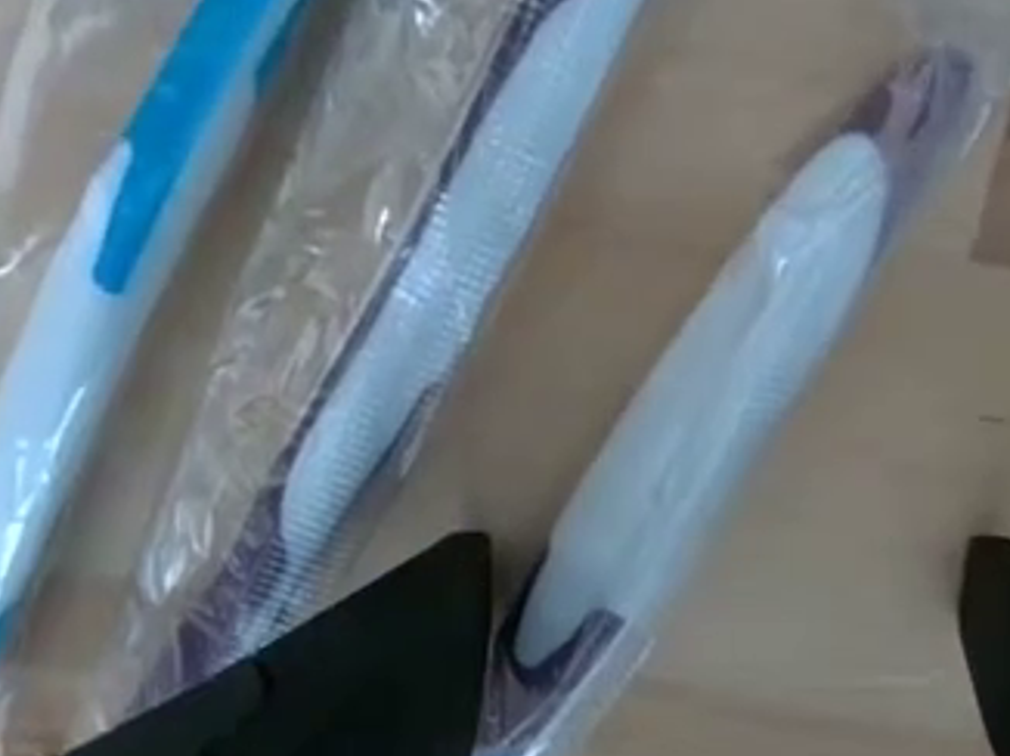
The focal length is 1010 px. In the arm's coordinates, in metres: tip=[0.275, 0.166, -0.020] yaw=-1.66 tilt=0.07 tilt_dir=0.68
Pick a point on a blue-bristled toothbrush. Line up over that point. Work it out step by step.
Blue-bristled toothbrush: at (153, 184)
Spot straight below the gripper: (731, 574)
Error right in the picture: about -0.052 m
Error up in the picture: about 0.043 m
Picture right, in the arm's axes = (cos(yaw), sin(yaw)) = (cos(-1.66), sin(-1.66)) = (-0.089, -0.996)
Picture up, in the arm's axes = (-sin(yaw), cos(yaw)) = (0.996, -0.089)
Move = error right * picture right + error up * picture up = -0.052 * (-0.089, -0.996) + 0.043 * (0.996, -0.089) = (0.047, 0.048) m
Target = tip + move = (0.275, 0.166) + (0.047, 0.048) = (0.322, 0.214) m
Distance to move = sqrt(0.047^2 + 0.048^2) = 0.067 m
Lined up before moving (within 0.02 m)? 0.067 >= 0.02, so no
